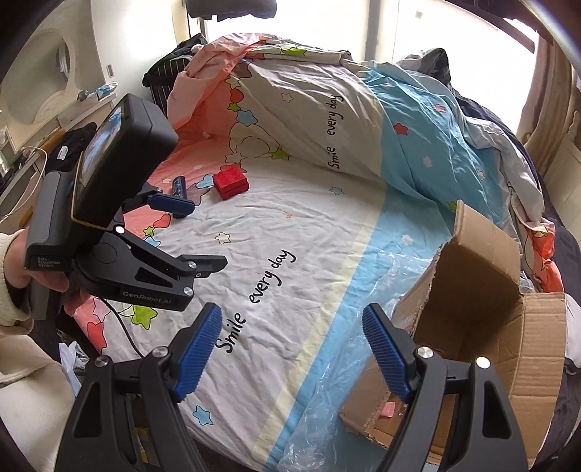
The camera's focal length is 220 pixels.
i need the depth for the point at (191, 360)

About 7.5 cm.

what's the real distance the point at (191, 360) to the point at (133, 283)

6.1 cm or so.

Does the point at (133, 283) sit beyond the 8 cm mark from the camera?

Yes.

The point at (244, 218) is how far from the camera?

44.5 cm or so.

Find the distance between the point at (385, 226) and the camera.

The point at (385, 226) sits about 43.5 cm away.

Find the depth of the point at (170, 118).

Around 54.1 cm.

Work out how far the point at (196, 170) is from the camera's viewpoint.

Somewhere near 54.8 cm.

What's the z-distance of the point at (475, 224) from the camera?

About 22.6 cm.

